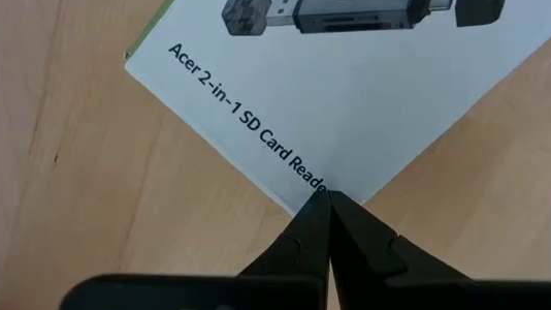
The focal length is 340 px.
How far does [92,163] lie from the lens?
127mm

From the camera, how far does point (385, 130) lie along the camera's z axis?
96 millimetres

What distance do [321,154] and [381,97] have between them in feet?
0.078

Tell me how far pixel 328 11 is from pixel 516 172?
0.272 feet

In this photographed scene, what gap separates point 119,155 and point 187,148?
0.026 metres

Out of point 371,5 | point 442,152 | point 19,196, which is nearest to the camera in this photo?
point 371,5

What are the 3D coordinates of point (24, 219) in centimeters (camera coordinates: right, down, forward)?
(-10.0, 2.6, 13.5)

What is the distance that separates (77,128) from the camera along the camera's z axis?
0.124 m

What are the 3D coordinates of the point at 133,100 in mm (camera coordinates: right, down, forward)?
(-50, -19, 119)

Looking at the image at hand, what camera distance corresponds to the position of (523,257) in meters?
0.115

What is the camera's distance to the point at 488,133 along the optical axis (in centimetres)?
10.8

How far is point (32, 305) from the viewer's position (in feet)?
0.474

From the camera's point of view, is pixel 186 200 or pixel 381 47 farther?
pixel 186 200

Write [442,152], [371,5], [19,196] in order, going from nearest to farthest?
[371,5] < [442,152] < [19,196]

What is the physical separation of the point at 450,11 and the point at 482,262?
0.288ft

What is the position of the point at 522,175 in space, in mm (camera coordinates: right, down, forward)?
(84, 7, 109)

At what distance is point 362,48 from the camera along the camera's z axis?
91 millimetres

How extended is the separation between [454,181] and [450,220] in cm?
1.4

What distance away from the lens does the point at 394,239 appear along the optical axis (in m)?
0.070

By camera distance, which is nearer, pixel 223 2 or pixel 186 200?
pixel 223 2

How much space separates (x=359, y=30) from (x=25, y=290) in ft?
0.542

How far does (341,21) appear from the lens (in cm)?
9.0

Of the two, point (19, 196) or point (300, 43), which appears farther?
point (19, 196)
